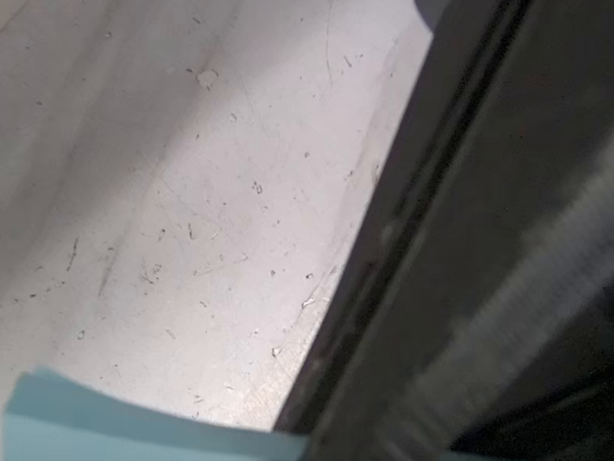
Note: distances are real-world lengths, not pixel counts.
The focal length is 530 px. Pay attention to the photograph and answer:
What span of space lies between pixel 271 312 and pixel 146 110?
9.6 centimetres

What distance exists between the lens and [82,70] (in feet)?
0.675

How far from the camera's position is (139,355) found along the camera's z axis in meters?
0.208

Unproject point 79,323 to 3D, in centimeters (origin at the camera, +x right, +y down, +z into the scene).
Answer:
(-9.1, 3.5, 19.8)

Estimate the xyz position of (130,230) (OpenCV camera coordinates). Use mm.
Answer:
(-72, 0, 210)

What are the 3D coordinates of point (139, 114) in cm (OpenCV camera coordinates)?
(-6.8, -4.3, 21.4)

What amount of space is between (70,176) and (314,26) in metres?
0.124

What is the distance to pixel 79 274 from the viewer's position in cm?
20.0

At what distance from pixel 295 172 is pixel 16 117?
0.117 m

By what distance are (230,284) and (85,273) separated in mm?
61

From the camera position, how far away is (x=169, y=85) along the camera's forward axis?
220mm

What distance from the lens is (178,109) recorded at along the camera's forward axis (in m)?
0.221

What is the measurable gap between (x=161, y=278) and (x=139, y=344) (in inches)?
1.08

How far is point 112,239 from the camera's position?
20.6 cm

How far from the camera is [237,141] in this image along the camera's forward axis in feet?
0.761

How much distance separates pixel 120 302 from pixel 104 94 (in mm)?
78

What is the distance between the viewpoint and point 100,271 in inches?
8.02

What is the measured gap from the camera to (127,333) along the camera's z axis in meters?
0.207
